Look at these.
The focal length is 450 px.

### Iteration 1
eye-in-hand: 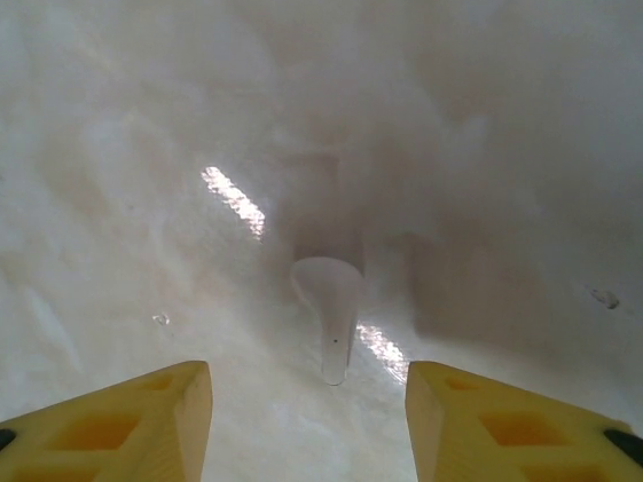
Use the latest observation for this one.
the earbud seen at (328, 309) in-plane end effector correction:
right by 0.5 centimeters / up by 0.4 centimeters

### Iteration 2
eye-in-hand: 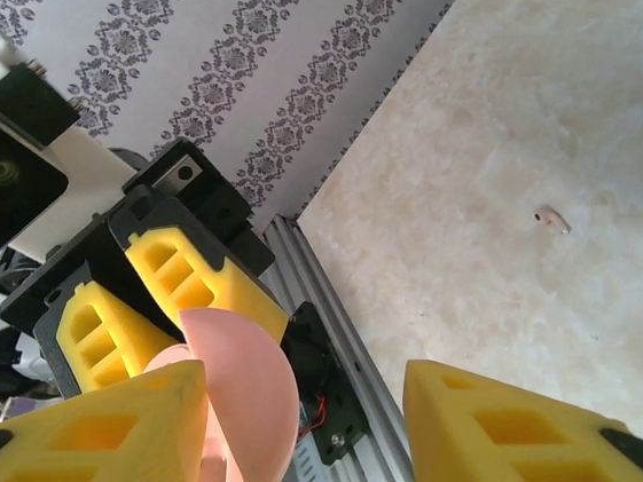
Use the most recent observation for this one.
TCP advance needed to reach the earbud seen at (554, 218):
27.4 centimeters
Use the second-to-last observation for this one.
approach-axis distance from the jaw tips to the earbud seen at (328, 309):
1.9 centimeters
